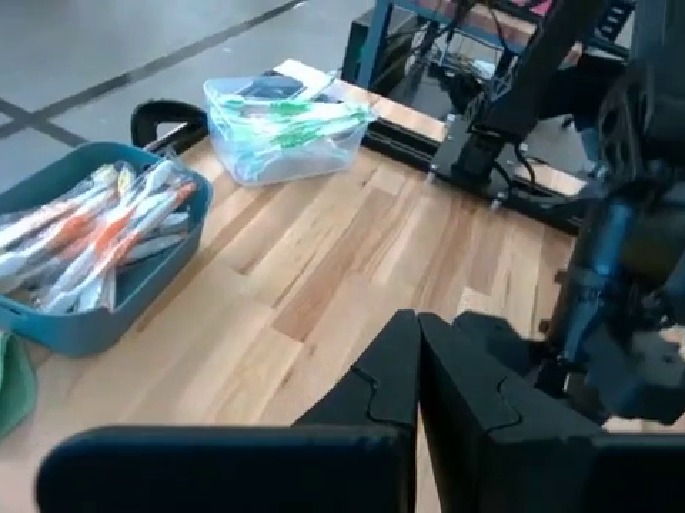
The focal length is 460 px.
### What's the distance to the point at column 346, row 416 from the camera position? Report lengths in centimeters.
~6 cm

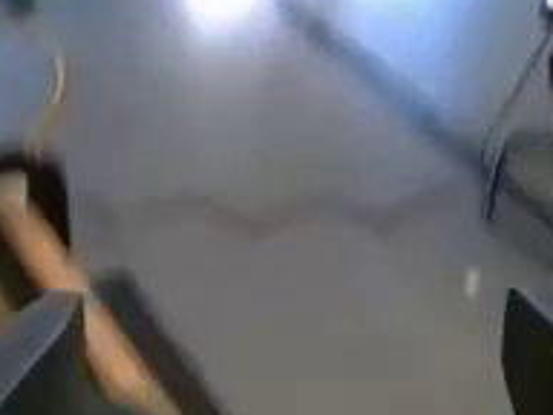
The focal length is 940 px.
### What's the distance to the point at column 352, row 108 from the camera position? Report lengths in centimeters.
~228 cm

